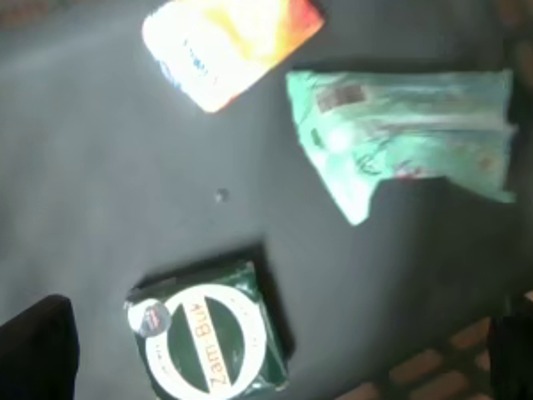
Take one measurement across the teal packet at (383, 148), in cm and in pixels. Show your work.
Real size: about 10.5 cm
Edge pixels: (304, 148), (509, 148)
Size in pixels = 509 - 304 = 205 px
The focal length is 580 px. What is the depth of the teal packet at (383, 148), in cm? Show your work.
Distance = focal length * real size / size in pixels = 580 * 10.5 / 205 = 29.7 cm
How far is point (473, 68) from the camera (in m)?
0.328
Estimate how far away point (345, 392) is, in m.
0.292
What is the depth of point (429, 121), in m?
0.287
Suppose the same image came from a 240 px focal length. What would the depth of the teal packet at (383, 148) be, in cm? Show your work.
Distance = focal length * real size / size in pixels = 240 * 10.5 / 205 = 12.3 cm
